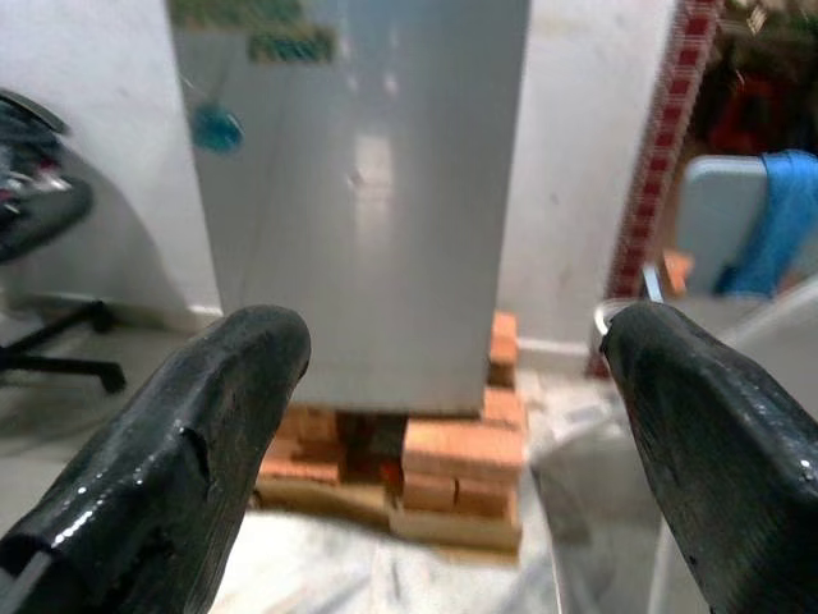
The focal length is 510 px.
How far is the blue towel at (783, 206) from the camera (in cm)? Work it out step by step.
Real span ≈ 24.6 cm
Edge pixels: (754, 293), (802, 151)
Span in the image = √((802 − 754)² + (293 − 151)²) = 150 px
Depth = focal length × real span ÷ span in the image = 510 × 24.6 ÷ 150 = 83.6 cm
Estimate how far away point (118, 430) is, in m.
0.061
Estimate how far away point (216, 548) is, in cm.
6.9
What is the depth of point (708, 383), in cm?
7.1
